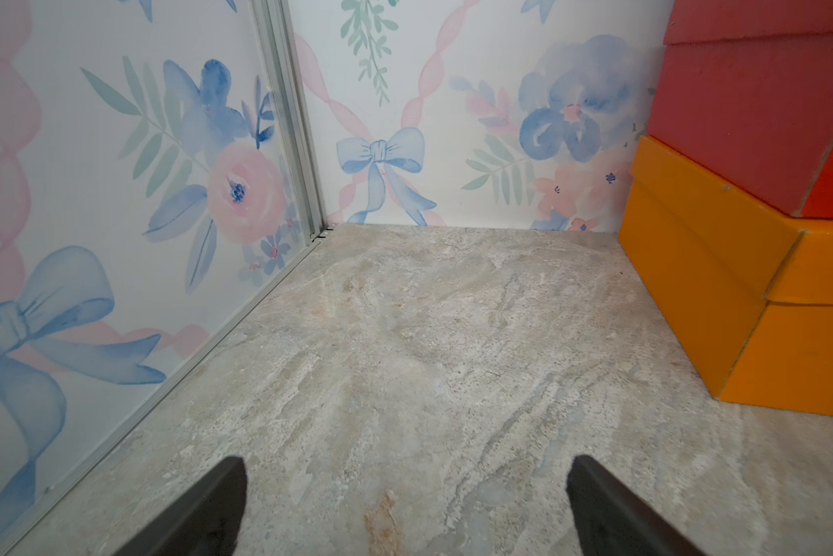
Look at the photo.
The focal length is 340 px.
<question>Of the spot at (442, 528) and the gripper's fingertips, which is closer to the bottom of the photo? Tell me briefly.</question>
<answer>The spot at (442, 528) is nearer the bottom of the photo than the gripper's fingertips.</answer>
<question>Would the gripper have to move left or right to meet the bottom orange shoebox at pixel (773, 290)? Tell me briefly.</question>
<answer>Right, no doubt.</answer>
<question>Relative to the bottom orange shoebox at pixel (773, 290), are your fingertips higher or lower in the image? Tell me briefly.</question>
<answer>In the image, the fingertips appear lower than the bottom orange shoebox at pixel (773, 290).</answer>
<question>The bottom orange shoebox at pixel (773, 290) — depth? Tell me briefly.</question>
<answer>Somewhere near 0.183 m.</answer>
